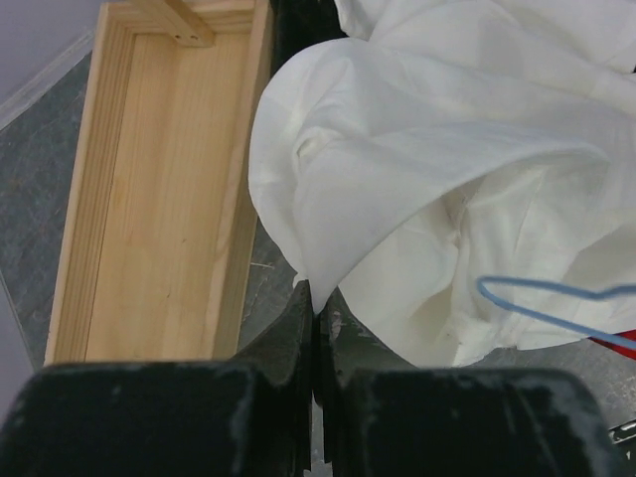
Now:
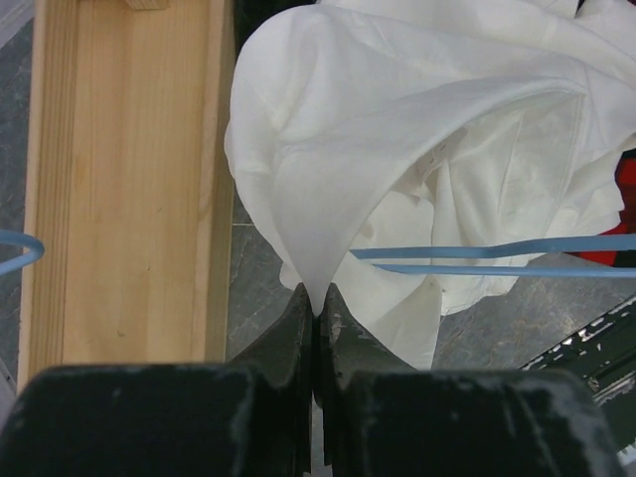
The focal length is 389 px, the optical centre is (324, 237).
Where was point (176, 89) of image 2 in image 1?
[212, 125]
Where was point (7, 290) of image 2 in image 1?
[45, 296]
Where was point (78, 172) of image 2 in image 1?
[116, 194]
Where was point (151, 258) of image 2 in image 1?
[171, 286]
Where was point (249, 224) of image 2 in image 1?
[267, 265]
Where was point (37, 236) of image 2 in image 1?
[72, 252]
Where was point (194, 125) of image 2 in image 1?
[224, 162]
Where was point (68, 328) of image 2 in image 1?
[91, 340]
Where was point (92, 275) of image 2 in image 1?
[118, 294]
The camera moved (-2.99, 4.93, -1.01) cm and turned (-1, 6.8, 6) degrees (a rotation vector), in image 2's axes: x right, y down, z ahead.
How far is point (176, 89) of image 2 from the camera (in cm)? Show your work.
In image 1: (212, 125)
Lens distortion: small
Without the rotation = (212, 125) rotated by (1, -6.8, -6) degrees = (147, 128)
Parallax in y = 128 - 89 = 39 px
Pixels from centre = 128 - 237 = -109 px
Depth = (focal length · move down - pixels from centre · move ahead) / parallax = (389 · 4.93 - (-109) · (-1.01)) / 39 = (1917.77 - 110.09) / 39 = 1807.68 / 39 = 46.4 cm
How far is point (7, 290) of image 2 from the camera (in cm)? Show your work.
In image 1: (45, 296)
Lens distortion: small
Without the rotation = (45, 296) rotated by (1, -6.8, -6) degrees = (-22, 329)
Parallax in y = 329 - 290 = 39 px
Pixels from centre = 329 - 237 = 92 px
Depth = (focal length · move down - pixels from centre · move ahead) / parallax = (389 · 4.93 - 92 · (-1.01)) / 39 = (1917.77 - (-92.92)) / 39 = 2010.69 / 39 = 51.6 cm
